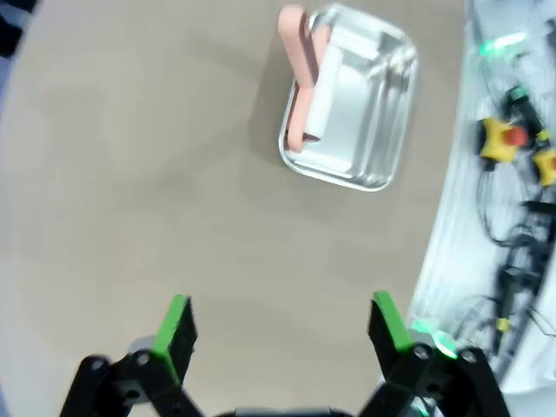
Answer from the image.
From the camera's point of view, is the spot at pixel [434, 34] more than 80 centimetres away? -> No
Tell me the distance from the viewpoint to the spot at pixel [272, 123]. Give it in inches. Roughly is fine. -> The depth is 13 inches.
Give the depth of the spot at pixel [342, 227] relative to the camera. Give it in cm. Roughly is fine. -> Roughly 37 centimetres.
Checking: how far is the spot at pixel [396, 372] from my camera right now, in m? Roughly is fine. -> Somewhere near 0.09 metres.
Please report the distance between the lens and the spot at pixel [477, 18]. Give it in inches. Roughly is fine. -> I'd estimate 20 inches.
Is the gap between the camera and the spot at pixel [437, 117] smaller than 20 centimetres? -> No
